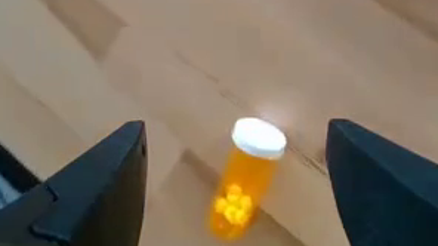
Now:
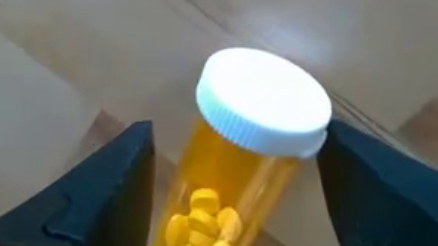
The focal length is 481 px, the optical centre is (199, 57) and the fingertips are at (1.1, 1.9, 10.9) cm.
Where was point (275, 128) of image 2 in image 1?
[263, 147]
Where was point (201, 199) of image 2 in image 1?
[232, 189]
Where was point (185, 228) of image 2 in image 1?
[225, 204]
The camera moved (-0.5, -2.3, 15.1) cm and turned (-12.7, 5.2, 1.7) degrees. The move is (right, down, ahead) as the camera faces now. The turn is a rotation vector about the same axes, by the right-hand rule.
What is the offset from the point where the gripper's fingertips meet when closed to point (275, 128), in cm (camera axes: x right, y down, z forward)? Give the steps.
In image 1: (263, 147)
Lens distortion: small
Without the rotation = (263, 147) rotated by (12.7, -5.2, -1.7) degrees = (219, 38)
Shift in y = 38 - 128 = -90 px
Pixels from centre = 38 - 57 = -19 px
Depth = (focal length * move down - pixels from centre * move ahead) / shift = (481 * (-2.3) - (-19) * 15.1) / (-90) = (-1106.3 - (-286.9)) / (-90) = -819.4 / (-90) = 9.1 cm
Right of the camera = (x - centre x) * depth / focal length = (275 - 199) * 9.1 / 481 = 1.4 cm
Down from the camera = (y - centre y) * depth / focal length = (128 - 57) * 9.1 / 481 = 1.3 cm
Offset = (right, down, depth) - fingertips = (1.4, 1.3, 9.1) - (1.1, 1.9, 10.9) = (0.3, -0.6, -1.8) cm
Is that point where the fingertips would close? maybe
